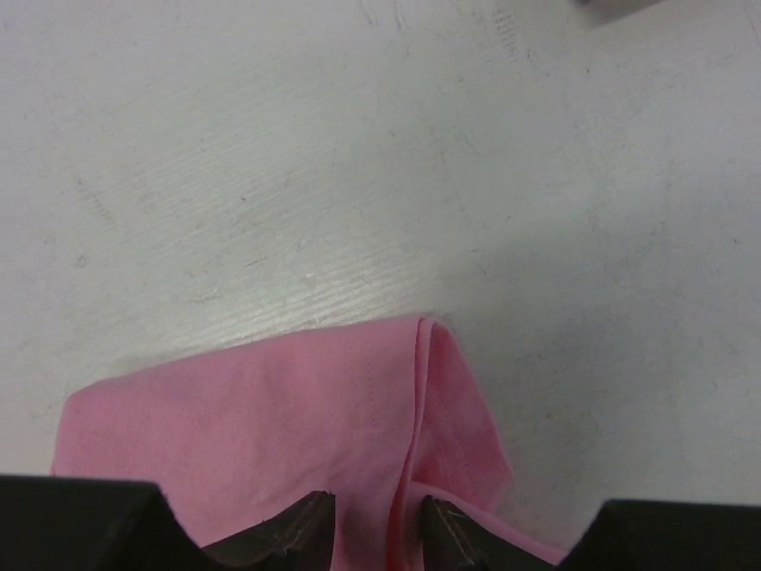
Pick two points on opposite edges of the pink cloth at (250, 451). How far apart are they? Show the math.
True size ≈ 14.2 cm
Edges: (52, 462), (499, 439)
Size in pixels = √((499 - 52)² + (462 - 439)²) = 448 px
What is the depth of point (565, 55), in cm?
15.3
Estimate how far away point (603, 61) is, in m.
0.15
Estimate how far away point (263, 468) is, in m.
0.13
